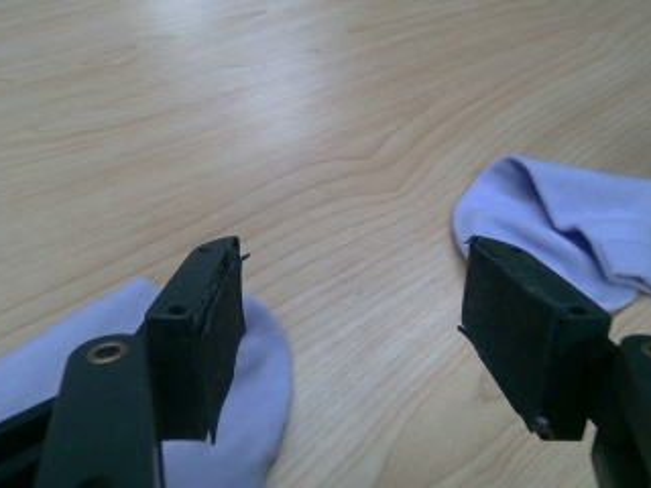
[request] Depth reading at the surface at x=55, y=277?
[reply] approximately 6.9 inches
[request] What's the depth to the surface at x=234, y=438?
[reply] approximately 5.6 inches
[request] From the camera's point of view, which is nearer: the surface at x=340, y=464 or the surface at x=645, y=249?
[reply] the surface at x=340, y=464
